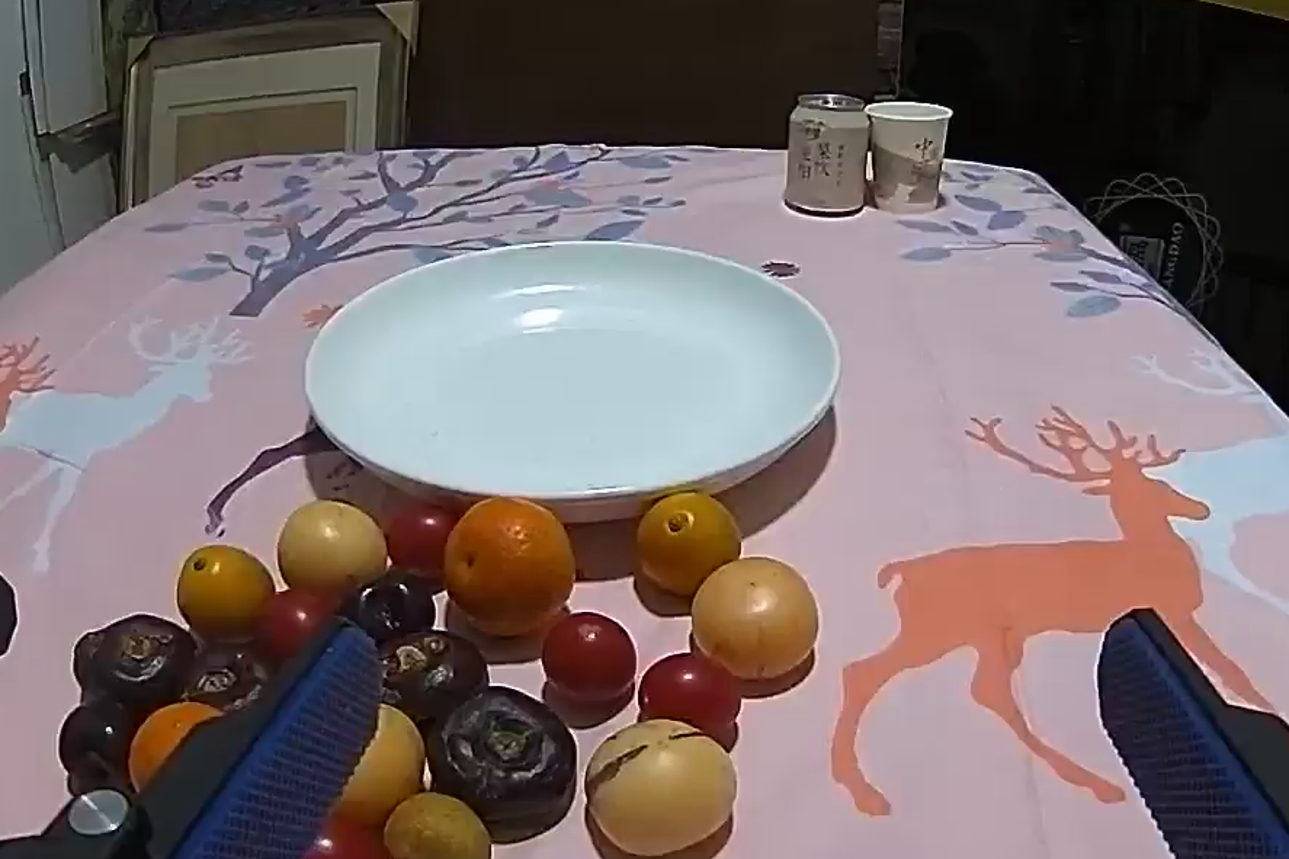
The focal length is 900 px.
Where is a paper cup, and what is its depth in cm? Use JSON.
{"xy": [903, 130], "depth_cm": 69.5}
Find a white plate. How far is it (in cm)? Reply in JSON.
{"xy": [580, 380], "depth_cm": 44.9}
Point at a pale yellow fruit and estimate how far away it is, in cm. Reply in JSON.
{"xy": [661, 787], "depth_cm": 21.5}
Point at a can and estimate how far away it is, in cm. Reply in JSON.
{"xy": [830, 124], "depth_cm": 68.5}
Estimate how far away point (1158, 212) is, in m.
1.466
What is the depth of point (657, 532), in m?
0.309
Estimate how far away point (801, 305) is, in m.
0.476
